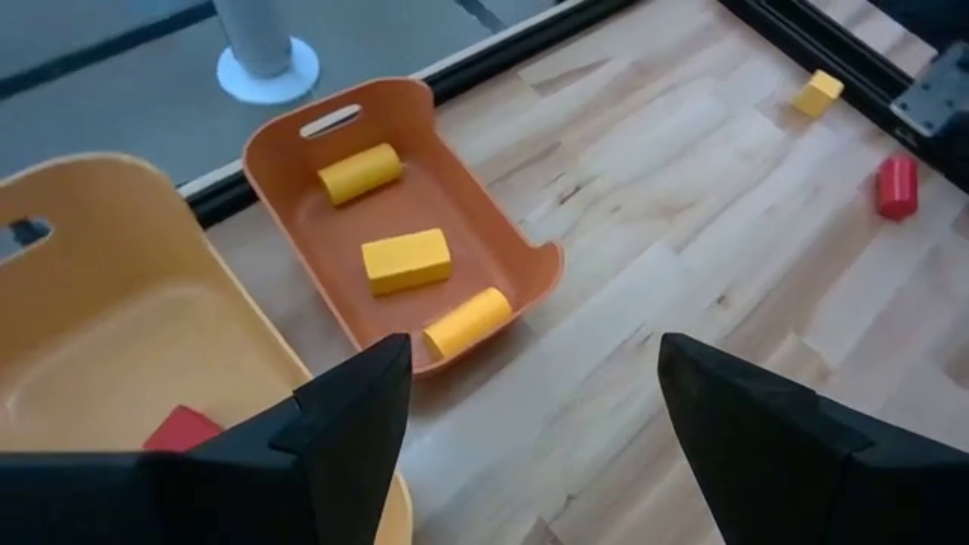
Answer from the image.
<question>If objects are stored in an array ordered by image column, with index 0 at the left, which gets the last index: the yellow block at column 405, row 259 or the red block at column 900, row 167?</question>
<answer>the red block</answer>
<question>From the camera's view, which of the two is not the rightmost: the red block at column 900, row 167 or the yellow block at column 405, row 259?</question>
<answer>the yellow block</answer>
